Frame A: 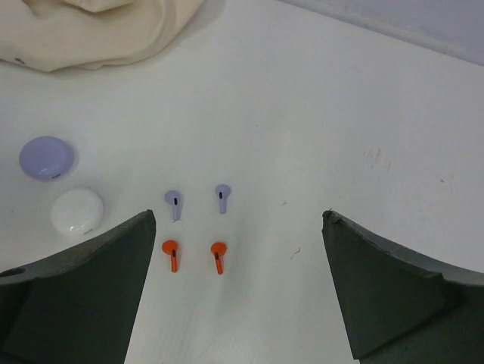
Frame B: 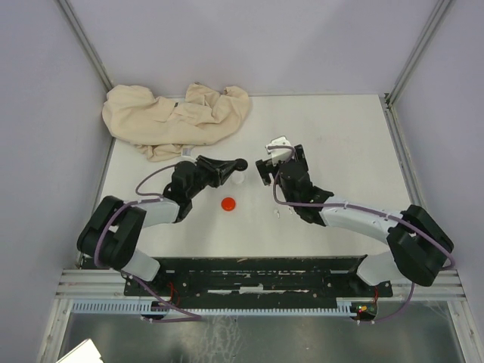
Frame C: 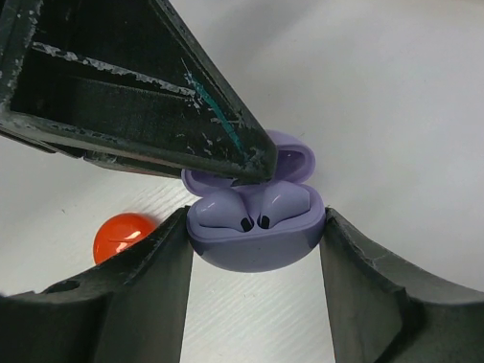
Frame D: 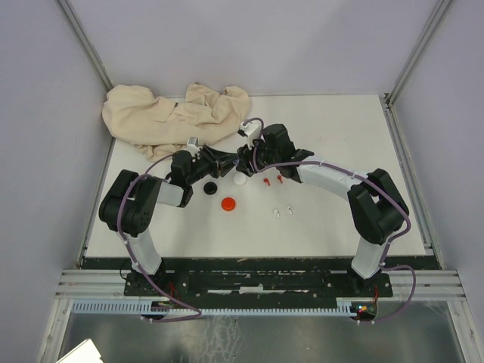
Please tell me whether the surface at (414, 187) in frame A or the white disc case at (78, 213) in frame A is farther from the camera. surface at (414, 187) in frame A
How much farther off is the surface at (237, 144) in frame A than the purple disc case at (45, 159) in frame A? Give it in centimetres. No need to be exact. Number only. 6
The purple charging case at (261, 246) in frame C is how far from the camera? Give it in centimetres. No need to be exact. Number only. 13
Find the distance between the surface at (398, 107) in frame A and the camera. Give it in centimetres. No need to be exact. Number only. 43
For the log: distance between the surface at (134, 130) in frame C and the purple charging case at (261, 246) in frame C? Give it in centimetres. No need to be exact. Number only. 6
